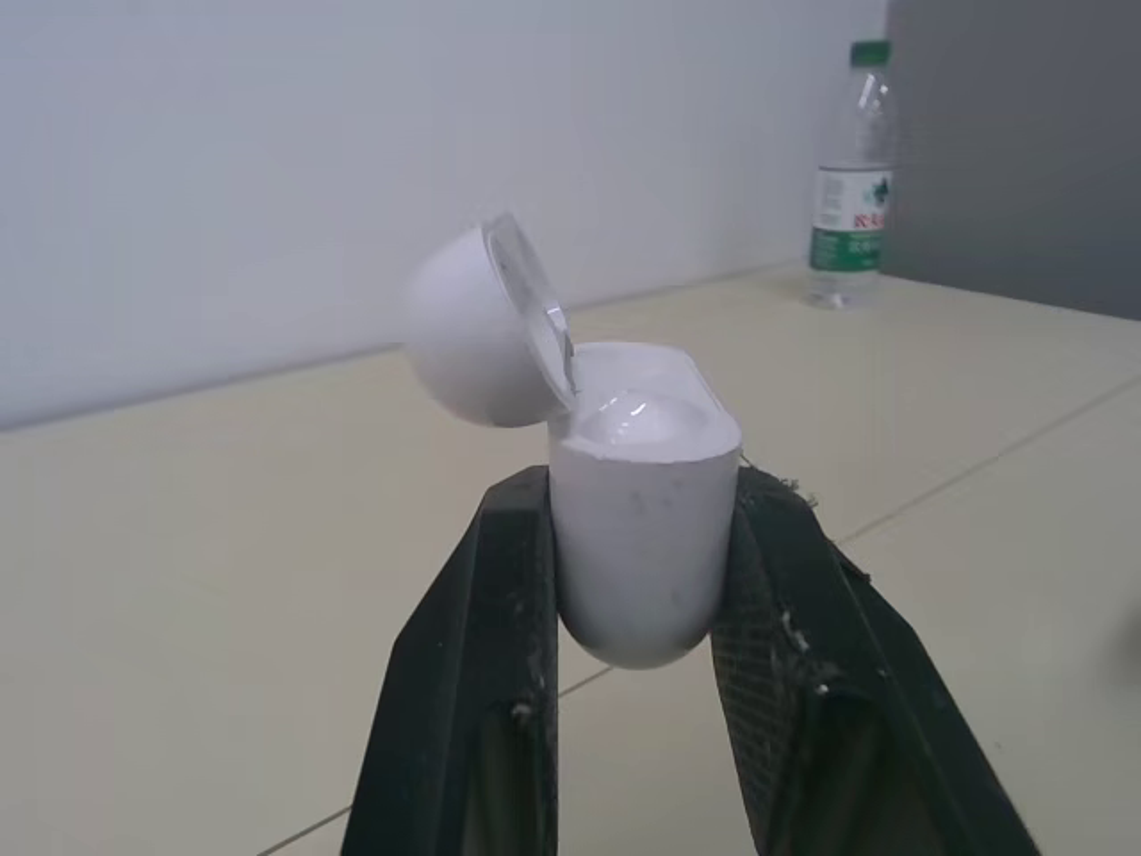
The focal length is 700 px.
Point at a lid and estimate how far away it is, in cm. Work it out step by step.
Location: (489, 339)
Opposite edges: (445, 247), (527, 424)
Span in the image = √((527 - 445)² + (424 - 247)²) = 195 px
True span ≈ 2.0 cm
Distance = focal length × true span / span in the image = 700 × 2.0 / 195 = 7.2 cm
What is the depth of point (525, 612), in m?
0.06
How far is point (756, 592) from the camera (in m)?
0.07
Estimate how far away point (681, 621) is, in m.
0.08
